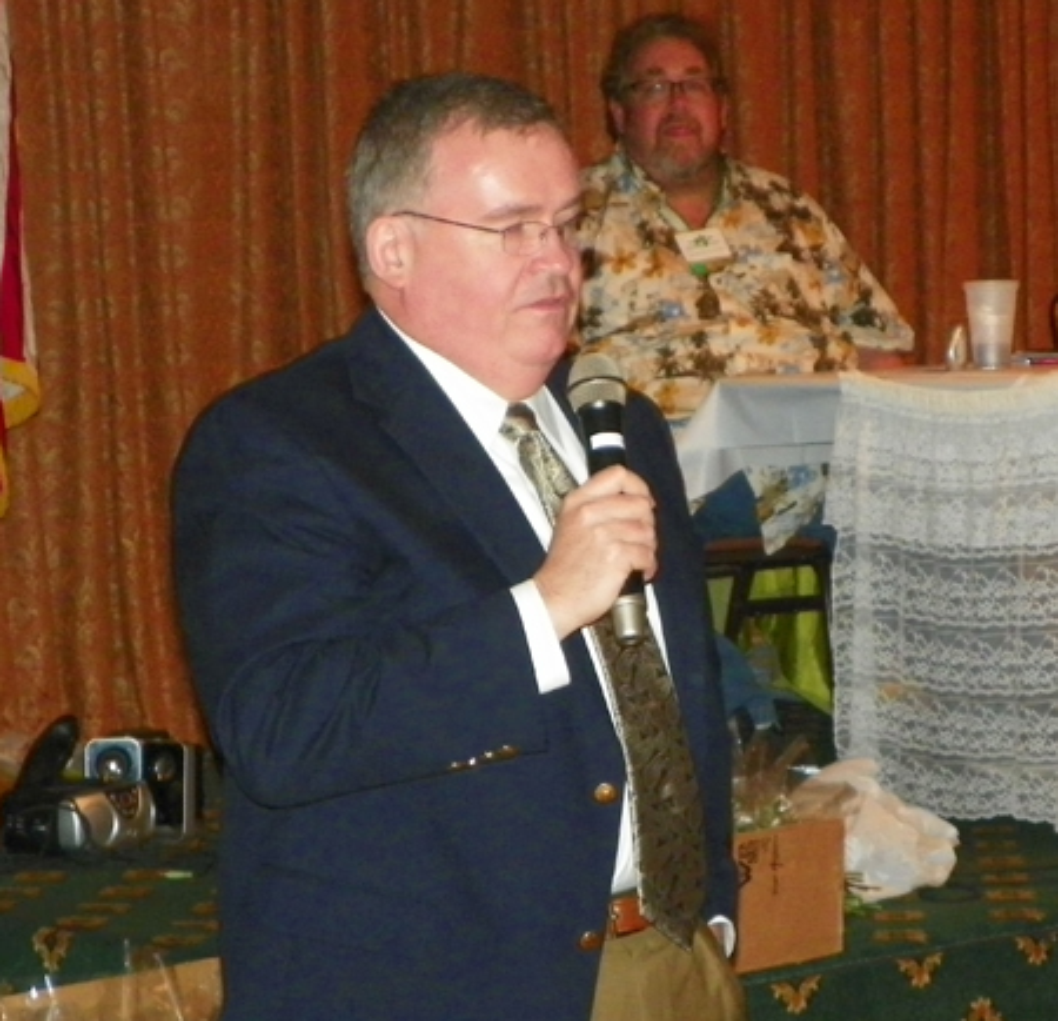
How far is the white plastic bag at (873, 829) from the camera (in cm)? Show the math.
Edge pixels: (832, 763), (923, 887)
Actual size ≈ 27.1 cm
Size in pixels = √((923 − 832)² + (887 − 763)²) = 154 px
Focal length ≈ 2040 px
Depth = focal length × actual size / size in pixels = 2040 × 27.1 / 154 = 359.0 cm
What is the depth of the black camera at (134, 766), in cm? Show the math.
Edge pixels: (83, 777), (201, 777)
Actual size ≈ 23.5 cm
Size in pixels = 201 − 83 = 118 px
Depth = focal length × actual size / size in pixels = 2040 × 23.5 / 118 = 406.3 cm
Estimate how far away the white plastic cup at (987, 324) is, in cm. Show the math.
Edge pixels: (990, 279), (990, 369)
Actual size ≈ 18.2 cm
Size in pixels = 369 − 279 = 90 px
Depth = focal length × actual size / size in pixels = 2040 × 18.2 / 90 = 412.5 cm
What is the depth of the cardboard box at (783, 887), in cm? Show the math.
Edge pixels: (789, 822), (789, 965)
Actual size ≈ 22.5 cm
Size in pixels = 965 − 822 = 143 px
Depth = focal length × actual size / size in pixels = 2040 × 22.5 / 143 = 321.0 cm
